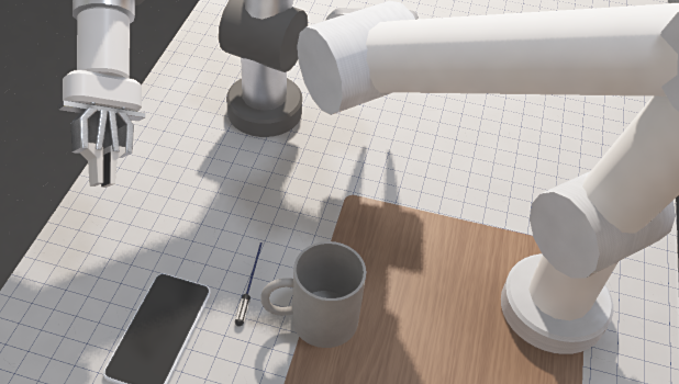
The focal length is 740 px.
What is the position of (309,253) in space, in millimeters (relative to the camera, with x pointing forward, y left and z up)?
(838, 34, -70)

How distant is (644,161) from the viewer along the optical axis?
659 mm

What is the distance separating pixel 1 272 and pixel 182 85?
97.1 centimetres

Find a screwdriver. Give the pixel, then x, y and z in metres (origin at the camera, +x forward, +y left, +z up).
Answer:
[245,297], at (0.884, 0.113, -0.127)

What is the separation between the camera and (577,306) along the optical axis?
845mm

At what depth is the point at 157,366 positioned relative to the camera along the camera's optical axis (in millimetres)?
818

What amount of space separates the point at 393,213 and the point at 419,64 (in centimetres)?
32.7

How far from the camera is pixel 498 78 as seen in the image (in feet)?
2.206

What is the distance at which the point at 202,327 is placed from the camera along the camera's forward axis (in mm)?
865

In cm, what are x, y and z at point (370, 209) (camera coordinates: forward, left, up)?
(100.5, -4.2, -2.3)

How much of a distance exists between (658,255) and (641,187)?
0.351m

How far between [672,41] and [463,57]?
6.92 inches

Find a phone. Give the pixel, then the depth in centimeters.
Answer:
(157, 335), 84.5 centimeters

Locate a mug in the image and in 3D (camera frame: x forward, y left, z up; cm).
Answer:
[325, 280], at (89.0, 1.7, -10.6)

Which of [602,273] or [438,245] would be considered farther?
[438,245]

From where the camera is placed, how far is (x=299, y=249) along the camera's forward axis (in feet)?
3.123

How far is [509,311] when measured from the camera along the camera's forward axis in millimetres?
887

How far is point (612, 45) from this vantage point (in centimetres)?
60.2
